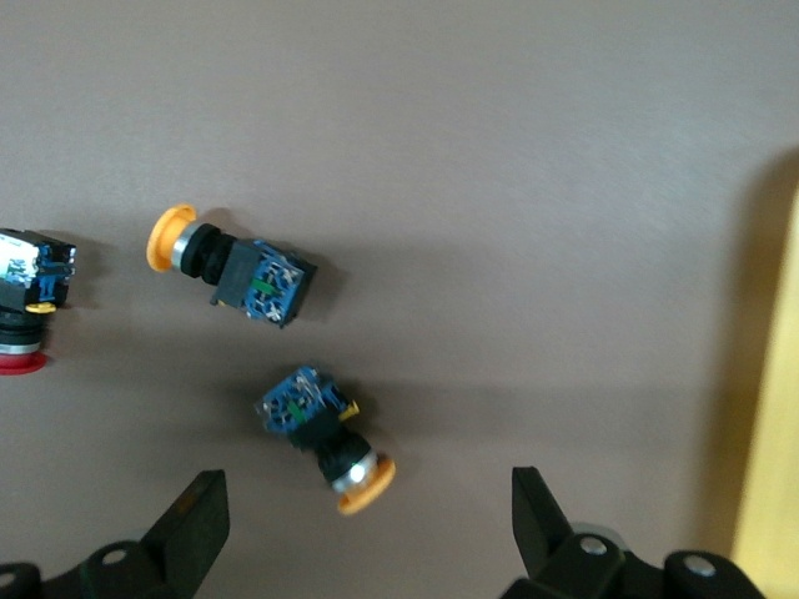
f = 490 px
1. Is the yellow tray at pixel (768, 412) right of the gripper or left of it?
right
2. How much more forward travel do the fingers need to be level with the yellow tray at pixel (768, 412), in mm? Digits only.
57
